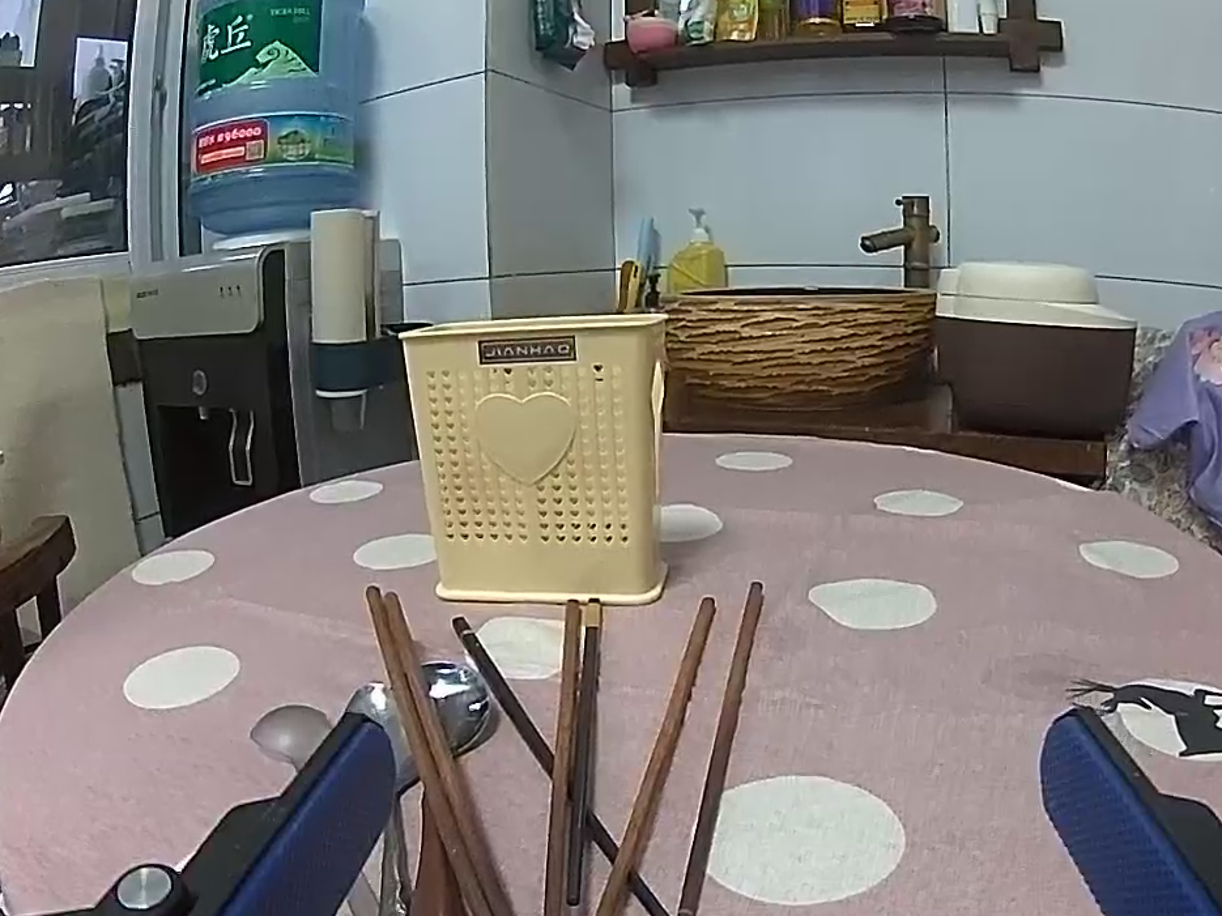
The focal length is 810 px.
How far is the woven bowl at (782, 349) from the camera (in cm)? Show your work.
Physical size ≈ 14.2 cm
Opposite edges: (800, 289), (801, 408)
Apparent size = √((801 - 800)² + (408 - 289)²) = 119 px
Depth = focal length × physical size / apparent size = 810 × 14.2 / 119 = 96.7 cm
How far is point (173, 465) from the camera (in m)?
0.983
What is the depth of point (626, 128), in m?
1.336
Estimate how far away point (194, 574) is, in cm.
47.6
